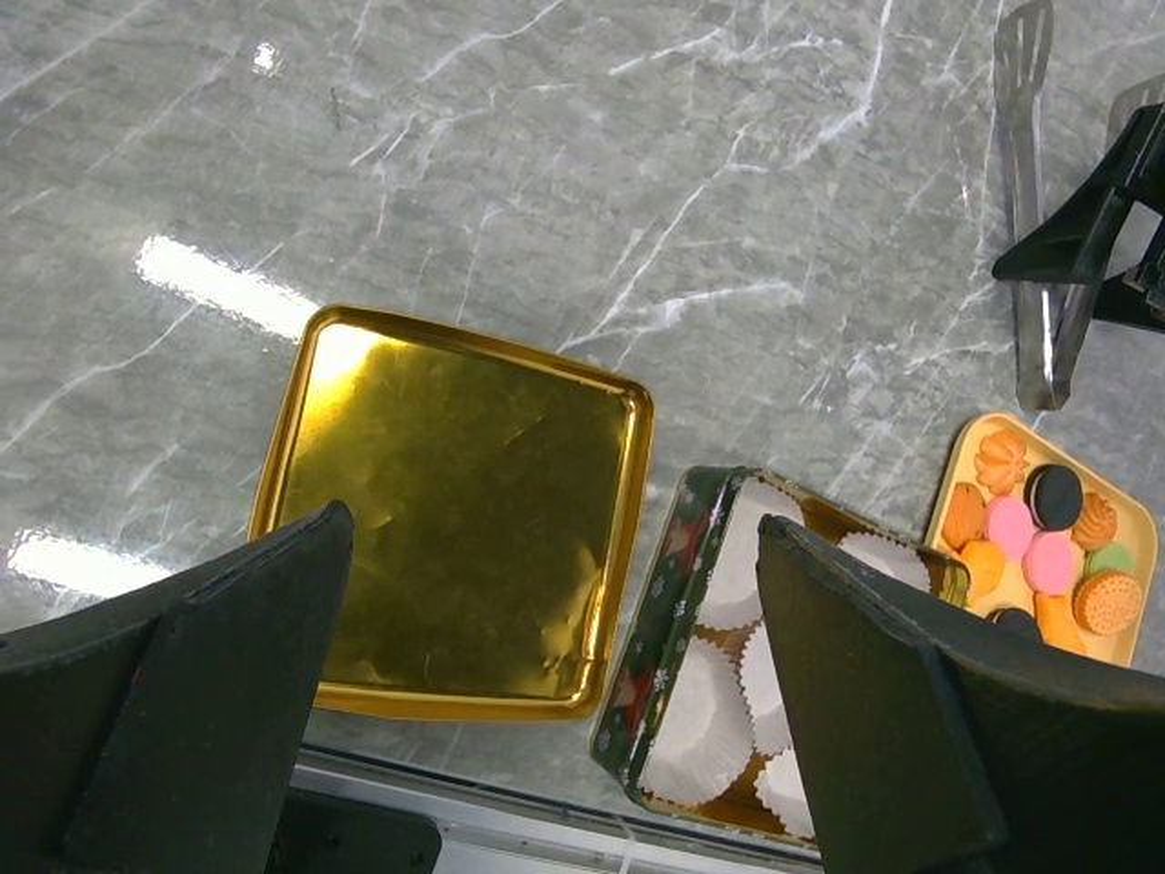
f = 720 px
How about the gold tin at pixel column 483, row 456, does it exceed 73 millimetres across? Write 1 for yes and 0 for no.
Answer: 1
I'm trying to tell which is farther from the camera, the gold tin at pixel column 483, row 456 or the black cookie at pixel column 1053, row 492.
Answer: The black cookie.
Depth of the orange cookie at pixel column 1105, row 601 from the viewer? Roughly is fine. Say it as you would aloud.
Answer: Five hundred three millimetres.
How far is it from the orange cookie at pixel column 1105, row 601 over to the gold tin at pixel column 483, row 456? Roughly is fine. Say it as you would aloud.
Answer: Four hundred sixty-three millimetres.
